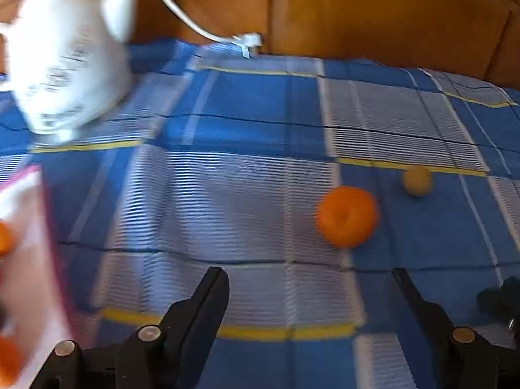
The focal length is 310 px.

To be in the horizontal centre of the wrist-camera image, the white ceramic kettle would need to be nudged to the right.
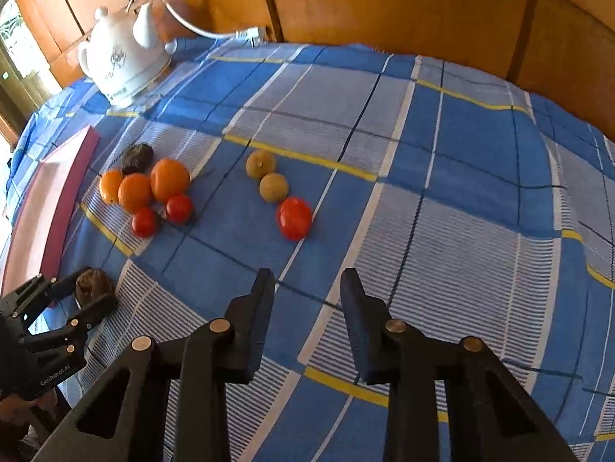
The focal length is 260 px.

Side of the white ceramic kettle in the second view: left.
